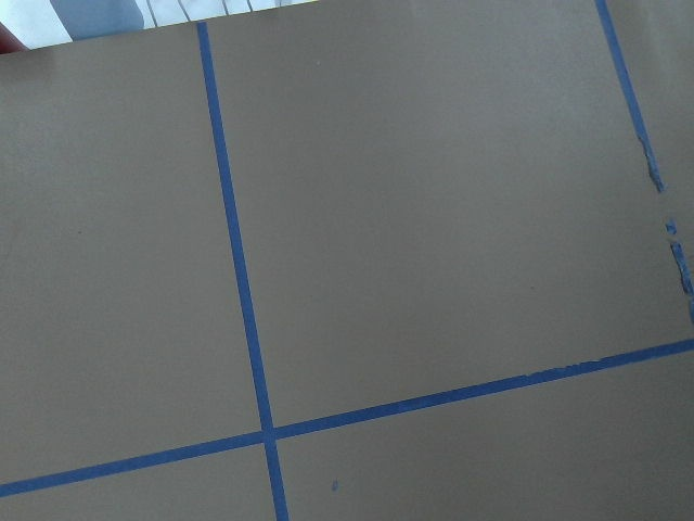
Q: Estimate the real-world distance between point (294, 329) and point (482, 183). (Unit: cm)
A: The direct distance between point (294, 329) and point (482, 183) works out to 22.2 cm.
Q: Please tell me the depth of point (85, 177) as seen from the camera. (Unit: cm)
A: The camera sees point (85, 177) at a depth of 47.3 cm.
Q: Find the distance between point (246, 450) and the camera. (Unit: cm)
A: In camera coordinates, point (246, 450) has a depth of 43.6 cm.
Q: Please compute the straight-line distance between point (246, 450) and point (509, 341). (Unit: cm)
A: The real-world distance between point (246, 450) and point (509, 341) is approximately 25.1 cm.
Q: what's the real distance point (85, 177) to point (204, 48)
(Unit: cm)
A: Straight-line distance, point (85, 177) to point (204, 48): 17.0 cm.
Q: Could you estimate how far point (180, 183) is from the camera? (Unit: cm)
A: Looking through the camera, point (180, 183) is about 47.3 cm away.
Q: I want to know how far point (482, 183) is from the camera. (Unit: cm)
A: The range from the camera to point (482, 183) is 47.8 cm.
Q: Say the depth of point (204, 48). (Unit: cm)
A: Measured from the camera, point (204, 48) is 49.6 cm away.
